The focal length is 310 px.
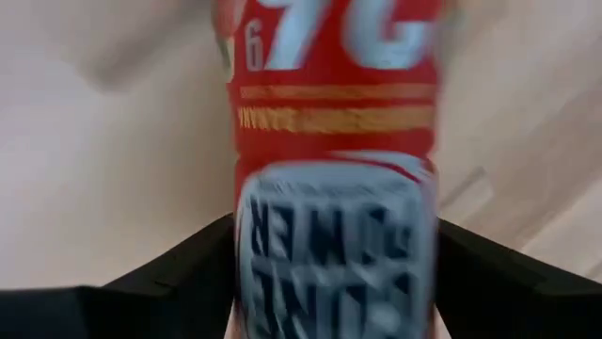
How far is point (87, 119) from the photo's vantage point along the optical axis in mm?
83

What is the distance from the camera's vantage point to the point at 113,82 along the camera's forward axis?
0.267ft

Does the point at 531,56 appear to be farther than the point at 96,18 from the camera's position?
Yes

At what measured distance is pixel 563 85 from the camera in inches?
4.70

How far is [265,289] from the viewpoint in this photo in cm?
6.9

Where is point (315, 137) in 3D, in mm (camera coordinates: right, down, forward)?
(3, -8, 65)

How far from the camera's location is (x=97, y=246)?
3.71 inches

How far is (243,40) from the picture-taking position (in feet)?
0.225

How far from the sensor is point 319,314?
65 millimetres

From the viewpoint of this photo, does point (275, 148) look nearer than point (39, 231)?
Yes

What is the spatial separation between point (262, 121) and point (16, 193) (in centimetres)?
7.6

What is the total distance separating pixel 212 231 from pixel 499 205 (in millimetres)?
120

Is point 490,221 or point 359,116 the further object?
point 490,221

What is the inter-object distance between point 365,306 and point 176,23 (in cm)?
8.3

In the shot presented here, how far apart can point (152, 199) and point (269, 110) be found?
5.1cm

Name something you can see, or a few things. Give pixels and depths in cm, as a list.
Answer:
- bottle (335,141): 6.5 cm

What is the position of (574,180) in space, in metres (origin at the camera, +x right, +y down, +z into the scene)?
(0.121, 0.003, 0.135)

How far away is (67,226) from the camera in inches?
3.57
